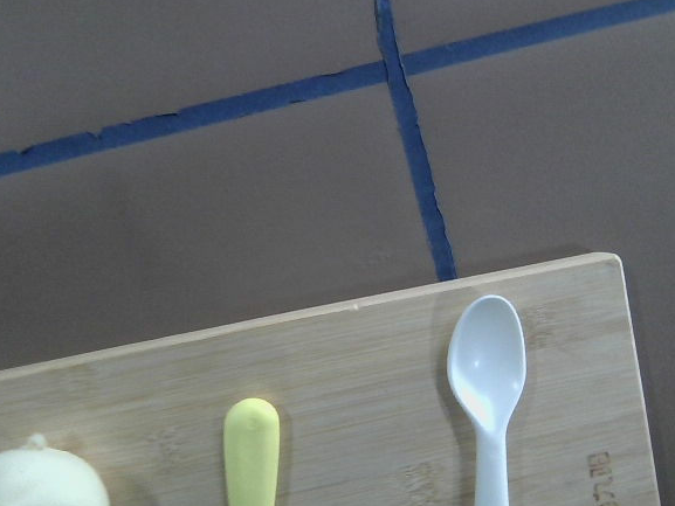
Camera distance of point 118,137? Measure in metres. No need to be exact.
~0.24 metres.
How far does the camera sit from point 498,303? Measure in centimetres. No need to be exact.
~22 centimetres.
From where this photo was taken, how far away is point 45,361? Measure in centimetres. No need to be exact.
~23 centimetres.
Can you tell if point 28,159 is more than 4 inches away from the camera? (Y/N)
Y.
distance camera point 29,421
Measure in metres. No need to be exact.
~0.22 metres.
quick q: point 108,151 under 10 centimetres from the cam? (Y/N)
N.
